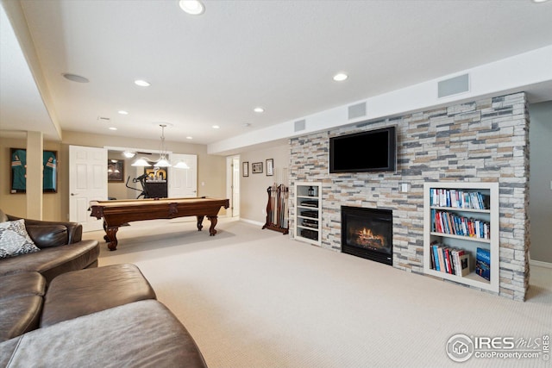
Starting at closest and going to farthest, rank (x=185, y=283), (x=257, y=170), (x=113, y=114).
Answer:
(x=185, y=283)
(x=113, y=114)
(x=257, y=170)

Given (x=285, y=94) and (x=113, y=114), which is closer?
(x=285, y=94)

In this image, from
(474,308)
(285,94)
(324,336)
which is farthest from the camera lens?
(285,94)

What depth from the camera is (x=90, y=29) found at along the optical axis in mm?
1975

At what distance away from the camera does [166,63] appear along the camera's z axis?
255 centimetres

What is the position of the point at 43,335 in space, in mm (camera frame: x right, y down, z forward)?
(-1070, 699, 1125)

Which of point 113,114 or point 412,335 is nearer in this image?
point 412,335

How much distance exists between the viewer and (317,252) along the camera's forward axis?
13.6ft

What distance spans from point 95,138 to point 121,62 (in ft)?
15.1

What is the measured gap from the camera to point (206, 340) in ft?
6.00

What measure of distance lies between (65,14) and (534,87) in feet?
13.5

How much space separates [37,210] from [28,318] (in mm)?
4326

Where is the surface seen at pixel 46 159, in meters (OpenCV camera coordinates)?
(-5.18, -0.56, 5.51)

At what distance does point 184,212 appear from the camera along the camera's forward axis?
4.91 m

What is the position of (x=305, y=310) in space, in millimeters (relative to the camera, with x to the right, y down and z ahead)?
(275, 1171, 2258)

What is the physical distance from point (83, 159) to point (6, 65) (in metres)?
4.53

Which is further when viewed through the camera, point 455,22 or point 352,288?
point 352,288

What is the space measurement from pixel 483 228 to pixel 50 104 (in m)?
5.77

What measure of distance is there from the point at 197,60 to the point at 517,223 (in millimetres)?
3675

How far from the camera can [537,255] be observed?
3.49 m

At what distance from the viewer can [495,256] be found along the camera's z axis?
8.56 feet

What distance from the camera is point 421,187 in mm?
3211

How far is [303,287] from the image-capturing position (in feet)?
9.03
